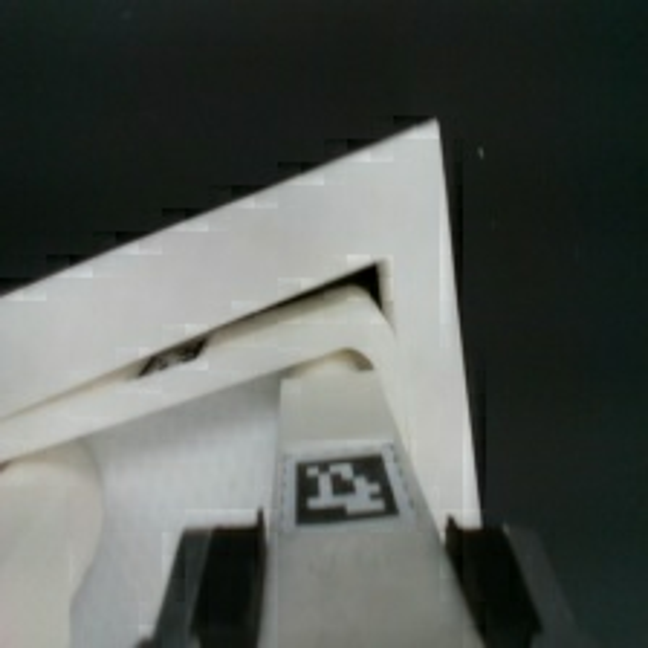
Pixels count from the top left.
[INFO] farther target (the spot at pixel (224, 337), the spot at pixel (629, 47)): The spot at pixel (629, 47)
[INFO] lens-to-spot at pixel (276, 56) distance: 16.4 cm
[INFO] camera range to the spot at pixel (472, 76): 17.0 cm
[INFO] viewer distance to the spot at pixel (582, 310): 18.2 cm
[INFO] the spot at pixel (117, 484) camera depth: 17.4 cm
